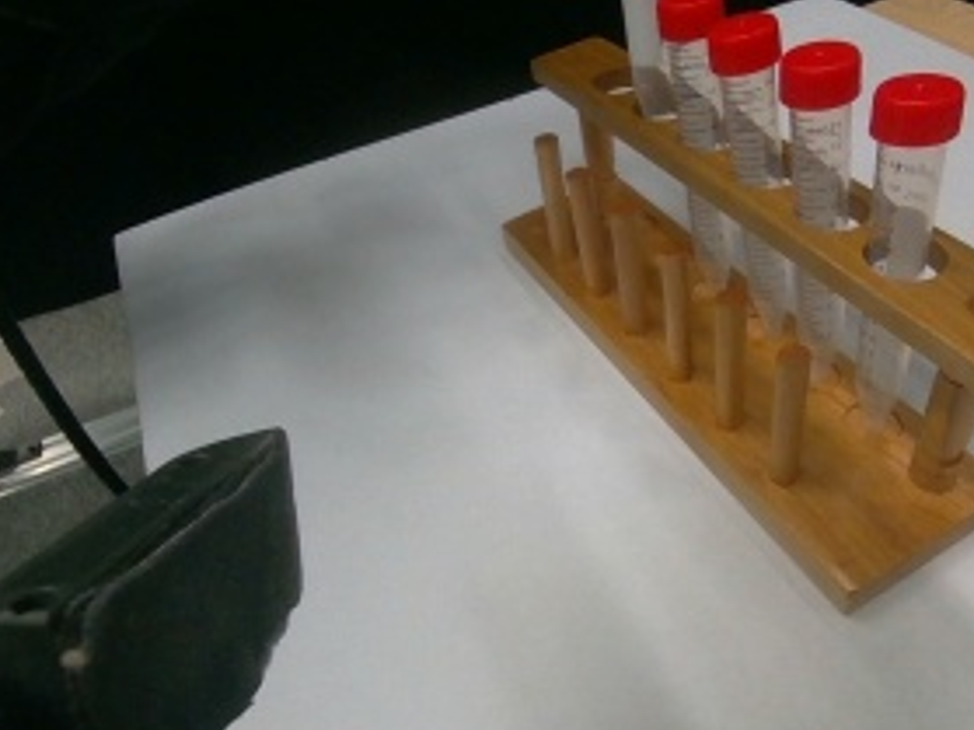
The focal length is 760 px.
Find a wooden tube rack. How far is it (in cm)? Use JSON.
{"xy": [864, 494], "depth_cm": 24.5}
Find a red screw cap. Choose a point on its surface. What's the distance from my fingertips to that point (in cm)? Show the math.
Where the fingertips would meet: at (648, 459), depth ≈ 11.2 cm
Red screw cap: at (745, 33), depth ≈ 21.4 cm
Forward = object depth − fingertip depth = 21.4 − 11.2 = 10.2 cm
Right of the fingertips ≈ 3.6 cm
Down from the fingertips ≈ -11.5 cm
Straight-line distance = √(forward² + right² + down²) = √(10.2² + 3.6² + (-11.5)²) = 15.8 cm
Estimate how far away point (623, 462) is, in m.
0.284
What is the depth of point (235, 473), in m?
0.075
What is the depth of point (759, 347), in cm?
29.5
